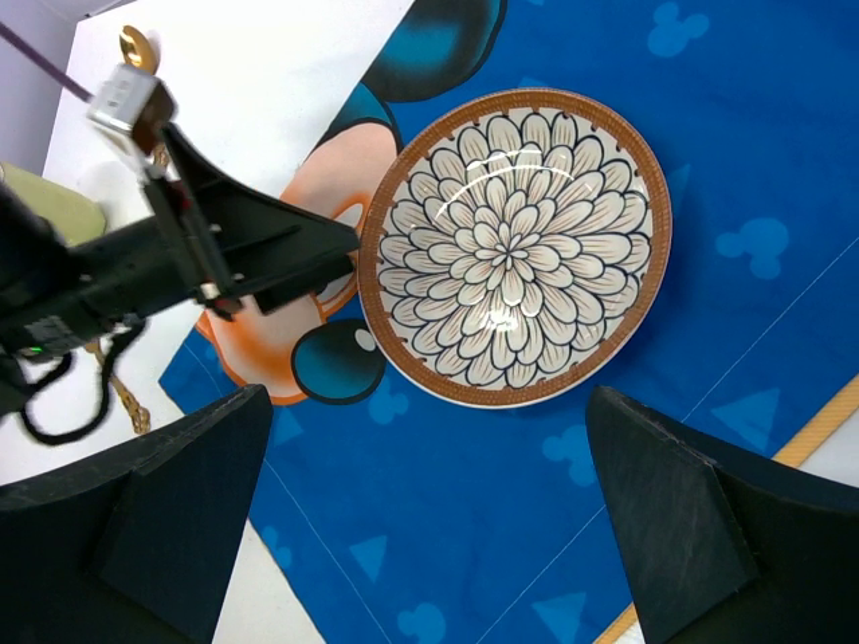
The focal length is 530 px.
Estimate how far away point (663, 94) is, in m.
0.33
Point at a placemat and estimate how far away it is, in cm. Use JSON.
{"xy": [422, 519], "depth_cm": 35.5}
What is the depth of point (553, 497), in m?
0.32
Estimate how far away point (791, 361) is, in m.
0.27
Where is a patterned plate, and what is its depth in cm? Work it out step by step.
Pixel: (517, 240)
Edge pixels: (417, 382), (611, 112)
Apparent size = sqrt((611 - 417)^2 + (382 - 112)^2) = 332 px
True size: about 20.1 cm
Depth = focal length * true size / apparent size = 530 * 20.1 / 332 = 32.1 cm
